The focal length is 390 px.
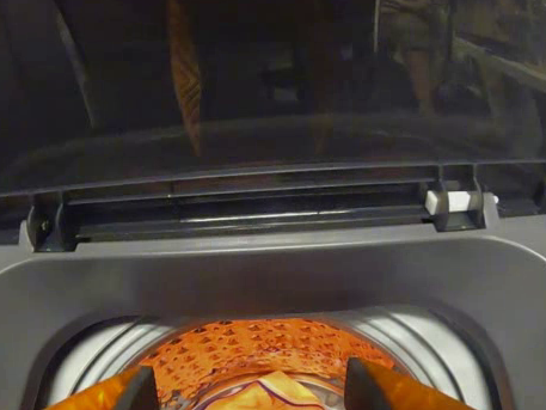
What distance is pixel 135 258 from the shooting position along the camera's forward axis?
21.0 centimetres

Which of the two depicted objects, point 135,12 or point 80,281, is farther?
point 80,281

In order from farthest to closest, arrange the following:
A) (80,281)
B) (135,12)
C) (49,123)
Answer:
(80,281) → (49,123) → (135,12)

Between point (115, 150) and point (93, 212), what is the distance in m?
0.058

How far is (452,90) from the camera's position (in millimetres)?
193

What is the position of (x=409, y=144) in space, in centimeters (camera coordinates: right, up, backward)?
(8.1, 4.1, -21.6)

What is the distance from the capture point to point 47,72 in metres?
0.171

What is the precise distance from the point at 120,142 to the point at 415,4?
18.4cm

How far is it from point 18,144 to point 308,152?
17.9 centimetres

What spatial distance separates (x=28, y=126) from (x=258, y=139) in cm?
13.9

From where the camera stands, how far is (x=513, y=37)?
16.7 cm

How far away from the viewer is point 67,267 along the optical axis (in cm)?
21.2

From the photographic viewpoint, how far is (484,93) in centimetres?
19.3

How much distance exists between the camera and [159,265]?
21.5 centimetres

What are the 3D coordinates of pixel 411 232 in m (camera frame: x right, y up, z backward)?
(0.081, -0.018, -0.215)

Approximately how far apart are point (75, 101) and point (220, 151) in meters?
0.090

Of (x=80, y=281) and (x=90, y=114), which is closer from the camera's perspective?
(x=90, y=114)

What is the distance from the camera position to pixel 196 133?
20.7cm

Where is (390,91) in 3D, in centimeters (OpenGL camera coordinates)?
(6.4, 7.1, -19.5)

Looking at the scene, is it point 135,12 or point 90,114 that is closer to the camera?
point 135,12

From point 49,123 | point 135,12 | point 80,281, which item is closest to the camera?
point 135,12

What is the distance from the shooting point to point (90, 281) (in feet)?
0.720

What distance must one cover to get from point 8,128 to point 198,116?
0.395 ft
